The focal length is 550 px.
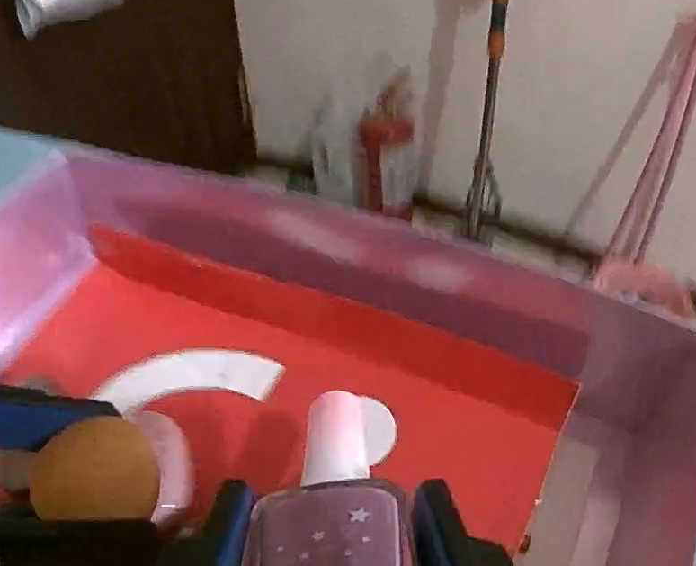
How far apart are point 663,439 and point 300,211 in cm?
16.2

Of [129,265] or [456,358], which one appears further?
[129,265]

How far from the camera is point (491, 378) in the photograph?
209 millimetres

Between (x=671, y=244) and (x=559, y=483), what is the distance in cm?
116.4

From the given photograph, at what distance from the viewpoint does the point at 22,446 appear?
0.446 feet

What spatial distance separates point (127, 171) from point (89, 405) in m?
0.142

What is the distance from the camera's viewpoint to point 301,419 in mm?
221

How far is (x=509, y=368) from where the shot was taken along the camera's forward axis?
8.03 inches

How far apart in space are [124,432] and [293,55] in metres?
1.335

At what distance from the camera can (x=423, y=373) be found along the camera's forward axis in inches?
8.86

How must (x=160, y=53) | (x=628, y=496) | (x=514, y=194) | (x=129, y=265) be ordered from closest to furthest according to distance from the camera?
(x=628, y=496) → (x=129, y=265) → (x=160, y=53) → (x=514, y=194)

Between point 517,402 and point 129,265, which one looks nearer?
point 517,402

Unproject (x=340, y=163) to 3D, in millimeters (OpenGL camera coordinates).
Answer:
(-18, 302, -1369)

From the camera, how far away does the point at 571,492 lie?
193mm

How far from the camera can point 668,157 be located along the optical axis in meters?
0.974

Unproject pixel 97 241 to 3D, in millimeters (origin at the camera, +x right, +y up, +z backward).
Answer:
(-136, 26, -280)

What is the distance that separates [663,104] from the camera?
0.943 m

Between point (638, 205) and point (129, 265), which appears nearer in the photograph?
point (129, 265)

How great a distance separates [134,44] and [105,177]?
3.174 feet

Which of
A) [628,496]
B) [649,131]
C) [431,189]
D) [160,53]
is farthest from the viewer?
[431,189]

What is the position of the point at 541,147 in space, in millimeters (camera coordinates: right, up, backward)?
(432, 313, -1162)

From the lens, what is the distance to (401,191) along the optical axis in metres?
1.324

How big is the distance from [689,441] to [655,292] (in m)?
1.193
